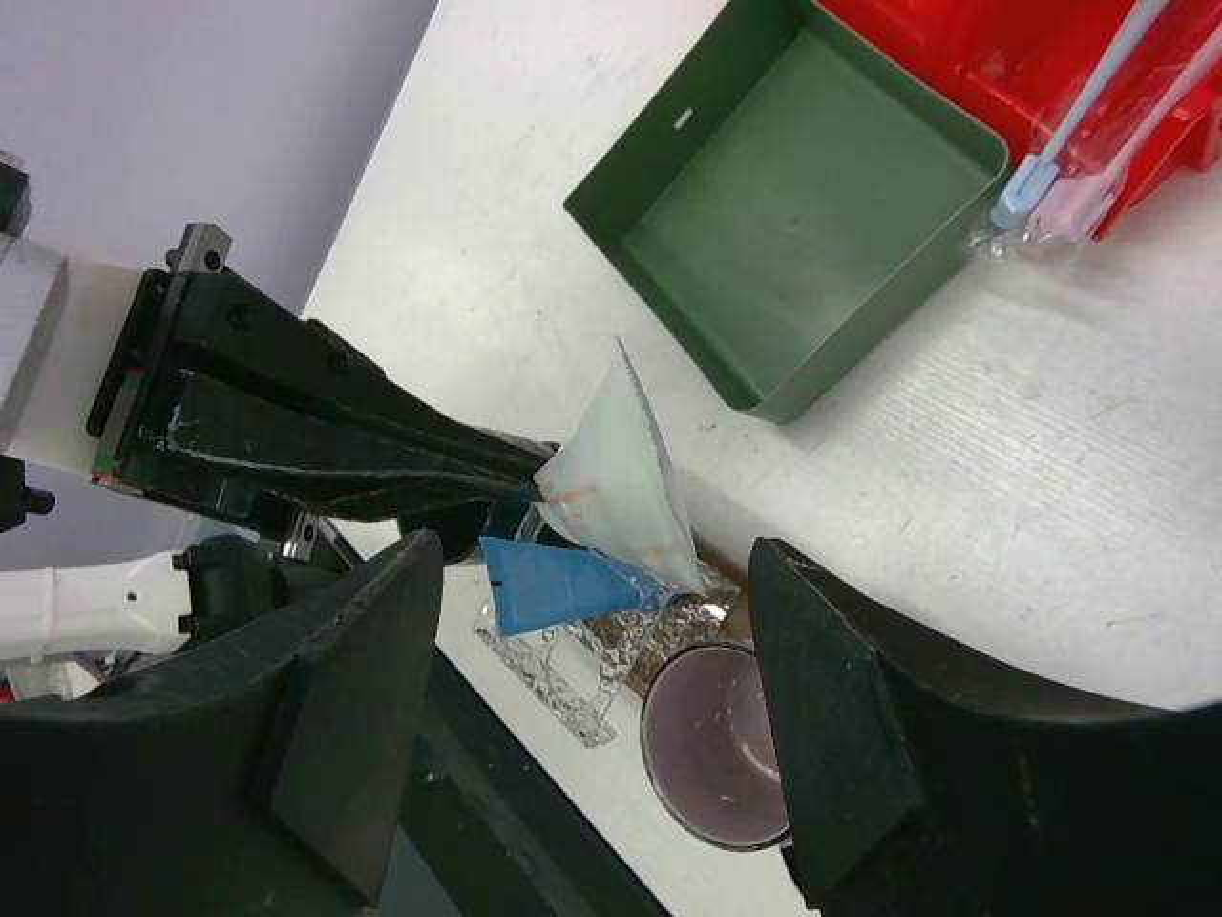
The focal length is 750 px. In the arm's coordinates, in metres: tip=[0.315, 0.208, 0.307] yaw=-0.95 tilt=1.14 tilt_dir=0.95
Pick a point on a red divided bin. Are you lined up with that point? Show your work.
Red divided bin: at (1012, 62)
Going straight down, the gripper lands at: (674, 556)
Error right in the picture ~ 0.064 m
Error up in the picture ~ 0.259 m
Picture right, in the arm's axes = (cos(yaw), sin(yaw)) = (cos(-0.95), sin(-0.95)) = (0.582, -0.813)
Picture up, in the arm's axes = (-sin(yaw), cos(yaw)) = (0.813, 0.582)
Move = error right * picture right + error up * picture up = 0.064 * (0.582, -0.813) + 0.259 * (0.813, 0.582) = (0.248, 0.099) m
New position = tip + move = (0.315, 0.208) + (0.248, 0.099) = (0.563, 0.307) m
Distance to move = sqrt(0.248**2 + 0.099**2) = 0.267 m
Lined up (within 0.02 m)? 0.267 >= 0.02, so no
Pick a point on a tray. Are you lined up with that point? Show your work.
Tray: at (791, 195)
Going straight down, the gripper lands at: (674, 556)
Error right in the picture ~ -0.065 m, after correcting for the viewing angle (in raw pixels, the point is right of the landing spot)
Error up in the picture ~ 0.234 m
Picture right, in the arm's axes = (cos(yaw), sin(yaw)) = (cos(-0.95), sin(-0.95)) = (0.582, -0.813)
Picture up, in the arm's axes = (-sin(yaw), cos(yaw)) = (0.813, 0.582)
Move = error right * picture right + error up * picture up = -0.065 * (0.582, -0.813) + 0.234 * (0.813, 0.582) = (0.152, 0.189) m
New position = tip + move = (0.315, 0.208) + (0.152, 0.189) = (0.467, 0.397) m
Distance to move = sqrt(0.152**2 + 0.189**2) = 0.243 m
Lined up (within 0.02 m)? 0.243 >= 0.02, so no
